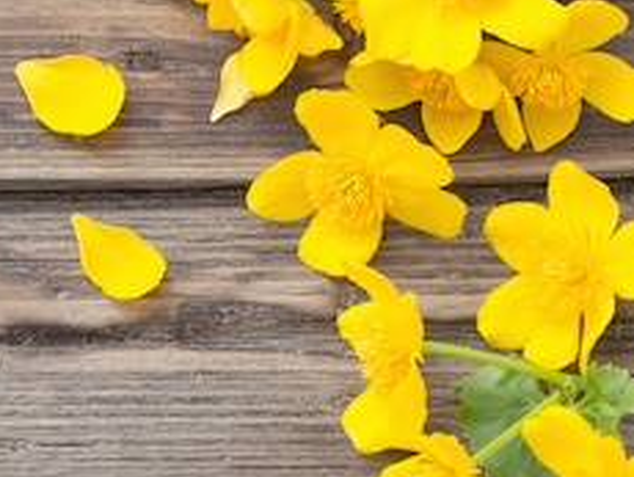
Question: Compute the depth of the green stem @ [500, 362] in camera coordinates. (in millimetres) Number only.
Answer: 549

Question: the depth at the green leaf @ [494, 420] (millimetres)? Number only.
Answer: 549

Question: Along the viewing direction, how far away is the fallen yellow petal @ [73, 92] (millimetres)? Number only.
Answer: 576

